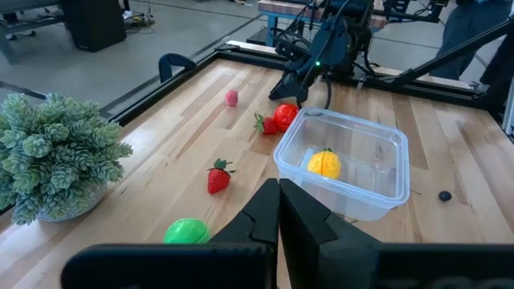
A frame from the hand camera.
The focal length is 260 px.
- quick one: does the yellow fruit near (324, 165) move right or left to get to the strawberry near (218, 181)?
- left
- which way does the yellow fruit near (324, 165) need to move to get to the bushy grey-green plant? left or right?
- left
- Left or right: which way does the red tomato near (286, 111) travel to reach the bushy grey-green plant in this shot?
- left
- To place the red tomato near (286, 111) at the yellow fruit near (324, 165), would a person move it down or up in the picture?
- down
- Using the strawberry near (218, 181) as the anchor, which vertical direction in the image is the red tomato near (286, 111)? Answer up or down.
- up
- Toward the yellow fruit near (324, 165): does the bushy grey-green plant go closer to the camera or farther from the camera?
- farther
- Seen from the camera, does the bushy grey-green plant appear farther or closer than the red tomato near (286, 111)?
- closer
